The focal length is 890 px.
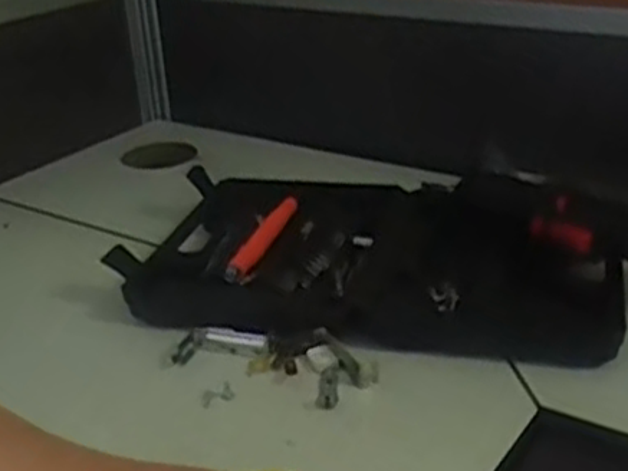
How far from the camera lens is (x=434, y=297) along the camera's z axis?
24.24 inches

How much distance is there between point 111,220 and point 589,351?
1.405 ft

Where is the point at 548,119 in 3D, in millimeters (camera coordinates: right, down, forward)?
(194, -96, 739)

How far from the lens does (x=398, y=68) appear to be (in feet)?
2.58

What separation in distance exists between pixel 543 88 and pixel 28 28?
1.969ft

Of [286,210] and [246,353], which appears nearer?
[246,353]

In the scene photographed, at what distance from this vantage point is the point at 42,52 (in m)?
1.03

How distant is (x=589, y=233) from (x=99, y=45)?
65.2 cm

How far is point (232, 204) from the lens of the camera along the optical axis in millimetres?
764

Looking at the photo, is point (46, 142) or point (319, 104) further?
point (46, 142)

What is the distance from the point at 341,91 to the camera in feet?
2.80

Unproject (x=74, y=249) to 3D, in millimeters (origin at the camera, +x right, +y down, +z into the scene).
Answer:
(-201, 11, 753)

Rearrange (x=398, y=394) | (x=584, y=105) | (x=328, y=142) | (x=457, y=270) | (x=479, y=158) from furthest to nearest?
1. (x=328, y=142)
2. (x=479, y=158)
3. (x=584, y=105)
4. (x=457, y=270)
5. (x=398, y=394)

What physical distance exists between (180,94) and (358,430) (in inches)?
23.97

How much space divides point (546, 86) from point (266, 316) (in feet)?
0.98

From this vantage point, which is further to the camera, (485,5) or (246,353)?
(485,5)

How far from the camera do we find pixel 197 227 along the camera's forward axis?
2.476 ft

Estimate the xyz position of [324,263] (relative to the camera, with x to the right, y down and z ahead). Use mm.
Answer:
(8, 21, 670)

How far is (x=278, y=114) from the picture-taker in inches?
36.64

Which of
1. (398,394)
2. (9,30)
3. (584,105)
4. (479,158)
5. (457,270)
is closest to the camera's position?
(398,394)

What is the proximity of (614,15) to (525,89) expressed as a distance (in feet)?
0.29

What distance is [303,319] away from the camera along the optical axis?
60.5cm

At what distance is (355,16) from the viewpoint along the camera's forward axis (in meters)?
0.79
